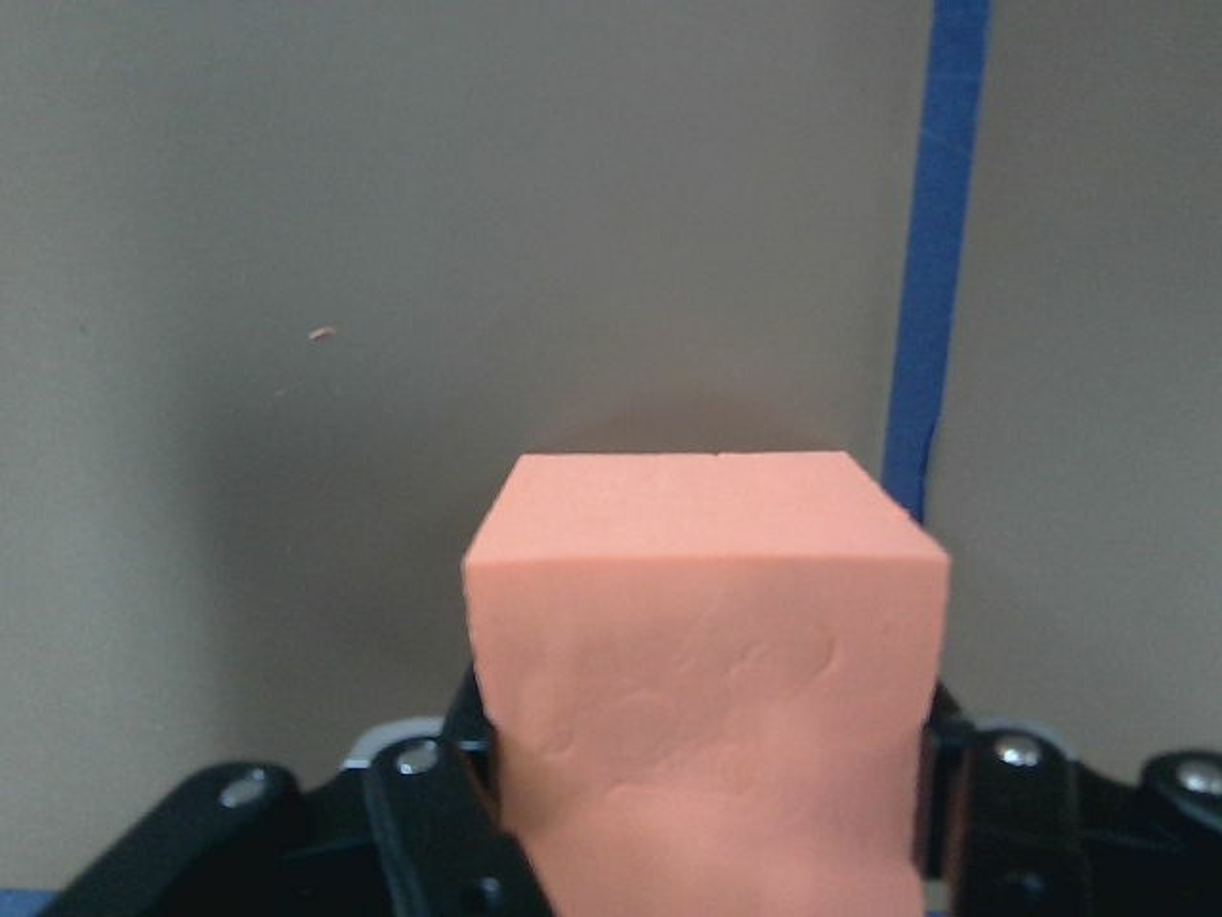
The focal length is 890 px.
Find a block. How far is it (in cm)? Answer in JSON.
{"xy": [707, 631], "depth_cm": 11.3}
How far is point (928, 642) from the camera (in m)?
0.115
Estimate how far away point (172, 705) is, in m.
0.188
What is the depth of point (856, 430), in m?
0.171
